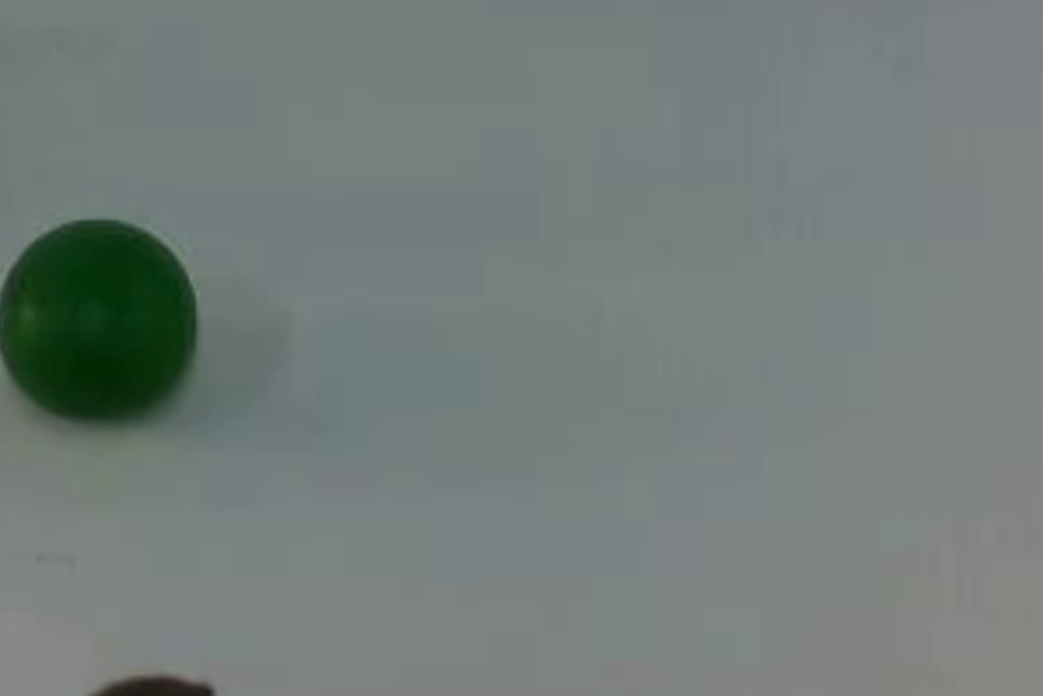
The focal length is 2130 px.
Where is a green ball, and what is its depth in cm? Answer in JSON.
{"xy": [99, 306], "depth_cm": 45.0}
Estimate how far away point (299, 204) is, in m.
0.513
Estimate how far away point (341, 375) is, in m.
0.480
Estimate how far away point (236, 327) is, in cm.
48.9
